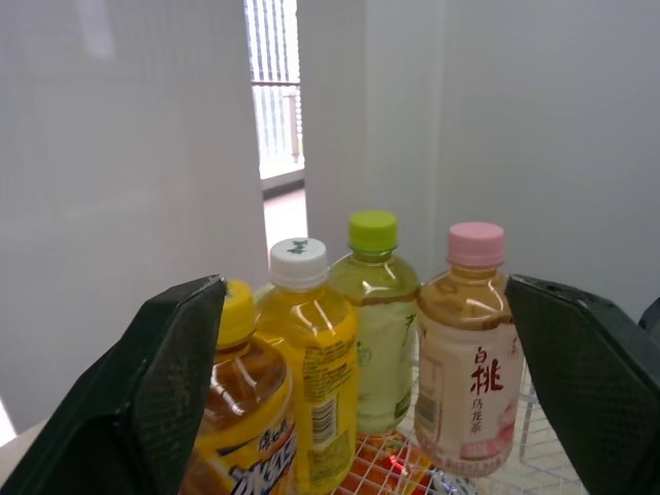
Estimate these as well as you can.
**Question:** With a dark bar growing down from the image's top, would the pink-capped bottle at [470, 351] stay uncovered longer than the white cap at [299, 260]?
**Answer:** yes

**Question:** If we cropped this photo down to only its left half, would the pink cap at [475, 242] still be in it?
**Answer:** no

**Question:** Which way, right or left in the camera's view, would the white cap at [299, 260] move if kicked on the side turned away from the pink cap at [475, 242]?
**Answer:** right

